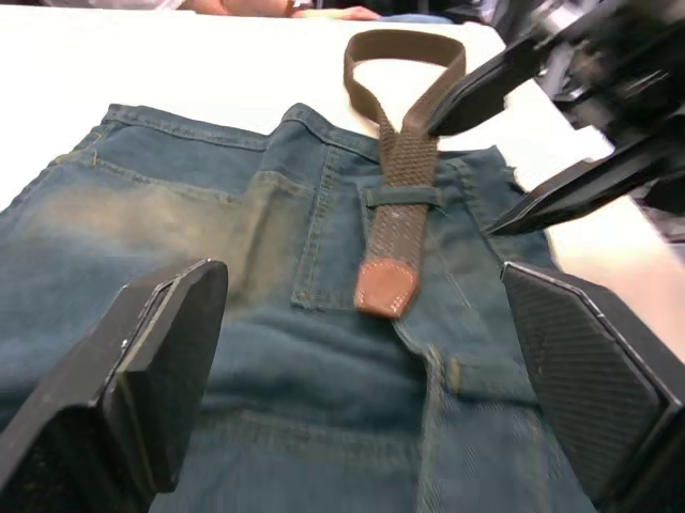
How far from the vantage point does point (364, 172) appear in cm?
30.1

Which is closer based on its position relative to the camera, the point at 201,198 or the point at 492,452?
the point at 492,452

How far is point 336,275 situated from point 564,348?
6.38 inches

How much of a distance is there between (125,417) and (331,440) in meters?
0.120

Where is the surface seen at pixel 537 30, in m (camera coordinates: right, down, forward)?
(0.091, -0.104, 0.193)

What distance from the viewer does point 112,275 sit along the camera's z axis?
215 mm

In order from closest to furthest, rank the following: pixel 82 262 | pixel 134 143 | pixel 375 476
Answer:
pixel 375 476, pixel 82 262, pixel 134 143

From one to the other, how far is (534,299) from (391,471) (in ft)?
0.342

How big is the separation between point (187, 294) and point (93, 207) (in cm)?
22.7

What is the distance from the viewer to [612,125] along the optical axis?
0.179m

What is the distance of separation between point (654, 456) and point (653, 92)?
0.160 metres

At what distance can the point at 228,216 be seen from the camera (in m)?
0.258

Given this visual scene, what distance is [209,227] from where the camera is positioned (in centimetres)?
25.2

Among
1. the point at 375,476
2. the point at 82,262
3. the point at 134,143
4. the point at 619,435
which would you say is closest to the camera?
the point at 619,435

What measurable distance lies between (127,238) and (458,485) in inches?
8.27

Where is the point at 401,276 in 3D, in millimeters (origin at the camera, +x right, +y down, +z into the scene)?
(31, 11, 221)

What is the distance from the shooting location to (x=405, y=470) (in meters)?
0.161

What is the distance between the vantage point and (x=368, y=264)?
0.229m

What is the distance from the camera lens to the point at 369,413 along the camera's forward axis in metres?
0.171

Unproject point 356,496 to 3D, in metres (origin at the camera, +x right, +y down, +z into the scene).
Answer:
(0.005, 0.088, 0.152)

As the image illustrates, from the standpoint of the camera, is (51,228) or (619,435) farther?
(51,228)

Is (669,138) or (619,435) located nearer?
(619,435)

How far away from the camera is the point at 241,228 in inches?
9.79
